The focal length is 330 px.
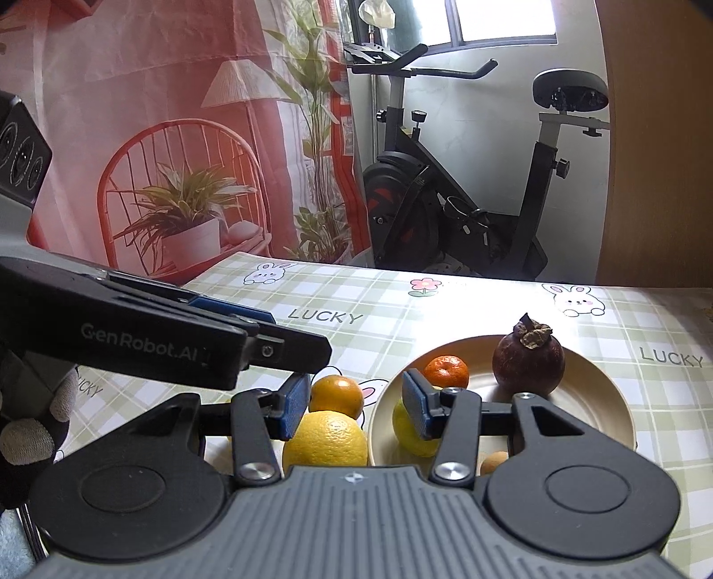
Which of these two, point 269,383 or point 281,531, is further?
point 269,383

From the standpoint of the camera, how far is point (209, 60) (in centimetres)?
58.9

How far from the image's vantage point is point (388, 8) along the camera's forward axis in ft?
3.790

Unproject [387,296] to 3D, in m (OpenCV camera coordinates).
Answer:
(0.044, 0.003, 0.420)

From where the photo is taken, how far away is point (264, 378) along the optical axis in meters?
0.314

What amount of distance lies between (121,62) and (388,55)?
3.058ft

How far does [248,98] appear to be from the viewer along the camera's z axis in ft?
2.270

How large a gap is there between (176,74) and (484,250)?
992 millimetres

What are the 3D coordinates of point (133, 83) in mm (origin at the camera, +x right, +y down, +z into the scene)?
(-461, -443, 482)

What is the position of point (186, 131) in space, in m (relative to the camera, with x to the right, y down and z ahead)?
(-0.365, -0.357, 0.606)

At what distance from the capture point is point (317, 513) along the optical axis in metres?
0.045

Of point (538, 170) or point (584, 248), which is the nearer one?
point (538, 170)

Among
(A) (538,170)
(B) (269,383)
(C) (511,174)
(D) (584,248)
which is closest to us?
(B) (269,383)

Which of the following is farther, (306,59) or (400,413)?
(306,59)

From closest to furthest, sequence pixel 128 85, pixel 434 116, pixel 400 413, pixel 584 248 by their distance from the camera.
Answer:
pixel 400 413 → pixel 128 85 → pixel 584 248 → pixel 434 116

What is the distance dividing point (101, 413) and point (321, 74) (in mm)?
1036

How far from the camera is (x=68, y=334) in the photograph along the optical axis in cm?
6.2

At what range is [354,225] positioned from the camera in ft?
3.956

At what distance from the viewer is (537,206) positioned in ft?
2.673

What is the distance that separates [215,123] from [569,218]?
46.15 inches

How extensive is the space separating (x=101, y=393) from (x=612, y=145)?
79.4cm

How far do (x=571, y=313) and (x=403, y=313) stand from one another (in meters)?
0.202

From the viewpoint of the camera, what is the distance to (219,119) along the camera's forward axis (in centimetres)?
65.3
